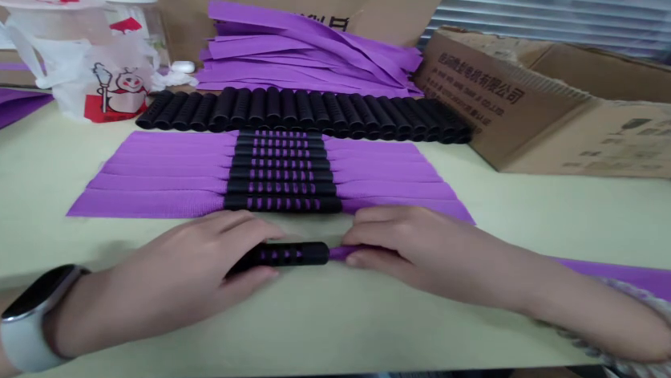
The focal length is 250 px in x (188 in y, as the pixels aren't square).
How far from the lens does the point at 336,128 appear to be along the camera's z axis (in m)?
0.355

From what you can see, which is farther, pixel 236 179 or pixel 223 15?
pixel 223 15

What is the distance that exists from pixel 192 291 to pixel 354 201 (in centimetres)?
17.6

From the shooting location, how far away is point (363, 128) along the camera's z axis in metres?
0.359

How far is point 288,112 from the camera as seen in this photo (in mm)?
331

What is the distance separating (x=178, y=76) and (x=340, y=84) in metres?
0.299

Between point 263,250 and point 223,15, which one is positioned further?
point 223,15

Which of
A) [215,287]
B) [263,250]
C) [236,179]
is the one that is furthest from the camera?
[236,179]

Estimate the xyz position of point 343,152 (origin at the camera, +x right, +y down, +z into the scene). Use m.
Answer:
(0.009, -0.063, 0.326)

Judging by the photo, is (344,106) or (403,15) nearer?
(344,106)

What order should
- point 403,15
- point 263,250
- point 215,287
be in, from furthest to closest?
point 403,15, point 263,250, point 215,287

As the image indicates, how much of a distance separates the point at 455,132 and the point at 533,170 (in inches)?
4.37

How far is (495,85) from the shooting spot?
37.6 cm

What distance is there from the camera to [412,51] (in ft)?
1.623

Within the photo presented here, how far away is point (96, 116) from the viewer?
0.266 meters

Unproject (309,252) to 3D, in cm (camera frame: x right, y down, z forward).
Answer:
(-2.2, 6.6, 22.0)

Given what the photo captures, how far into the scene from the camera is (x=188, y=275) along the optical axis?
5.96 inches

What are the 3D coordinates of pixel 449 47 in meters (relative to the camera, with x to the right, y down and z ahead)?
(0.202, -0.332, 0.443)

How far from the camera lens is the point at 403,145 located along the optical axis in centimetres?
38.9

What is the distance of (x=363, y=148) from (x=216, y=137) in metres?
0.197

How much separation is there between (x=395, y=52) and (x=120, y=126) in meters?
0.510

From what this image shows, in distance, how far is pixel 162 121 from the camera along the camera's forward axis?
286 mm

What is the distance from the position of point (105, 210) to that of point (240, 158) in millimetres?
145
